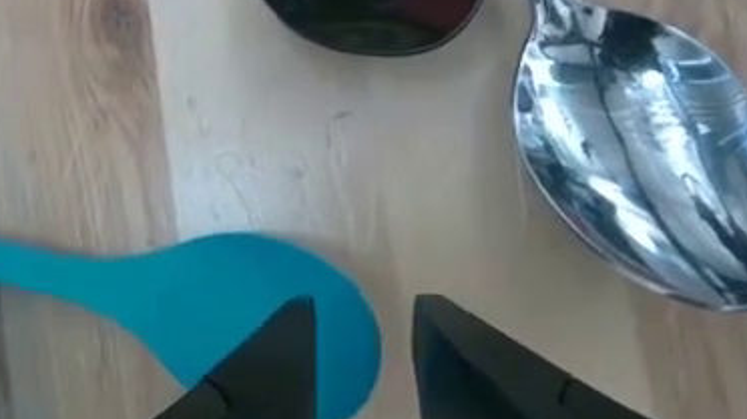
Prompt: Give the up/down error between the gripper's forward axis and the silver spoon at <651, 149>, measured in the wrist camera view. No need to be exact. Use a full sentence.
Response: In the gripper frame, the silver spoon at <651, 149>'s up/down displacement from the approach line is 1 inch up.

Prompt: Does aligning the hand with the silver spoon at <651, 149> involve moving right? Answer yes or no.
Response: yes

Prompt: Along the approach direction, how far is the teal spoon at <191, 295> past the fingertips? No need to be exact. Use a full sentence.
Response: The fingertips would come level with the teal spoon at <191, 295> after a forward move of 1 inch.

